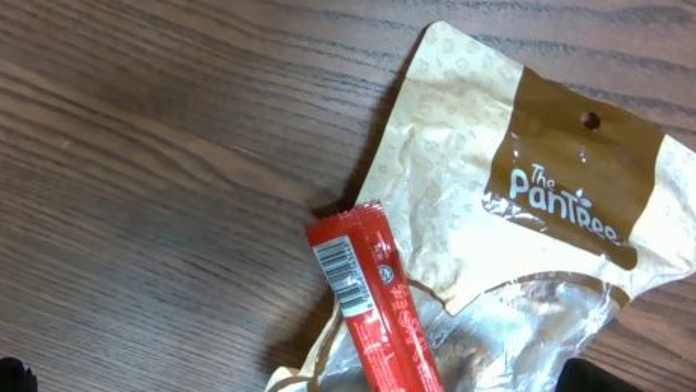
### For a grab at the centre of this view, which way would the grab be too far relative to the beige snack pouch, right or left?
left

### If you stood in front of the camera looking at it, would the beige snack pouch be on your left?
yes

